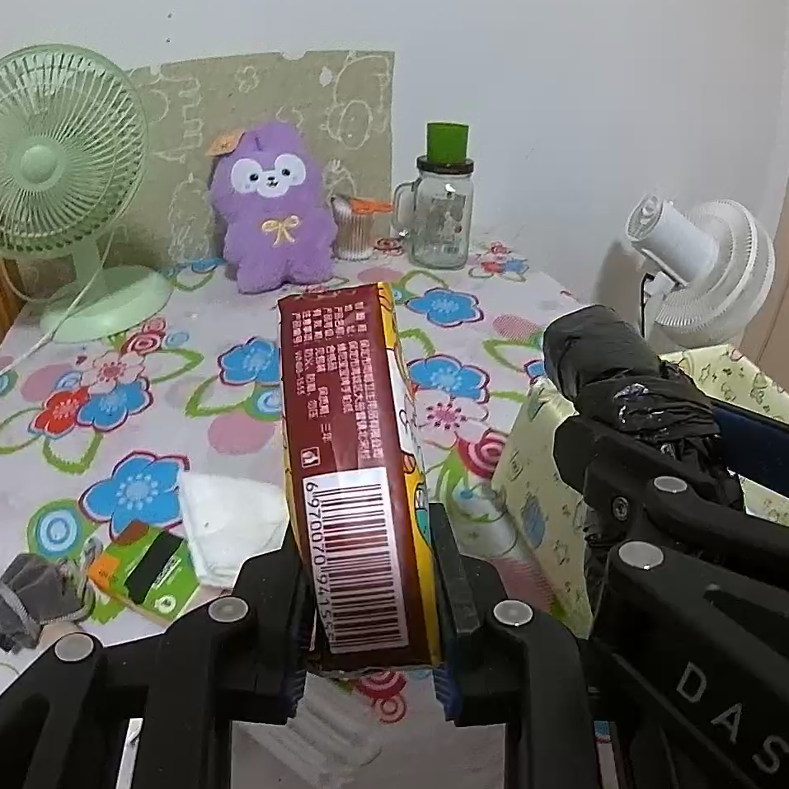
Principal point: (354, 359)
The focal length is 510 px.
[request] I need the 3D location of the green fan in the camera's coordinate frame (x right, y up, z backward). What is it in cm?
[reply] (-28.2, 21.5, -34.6)
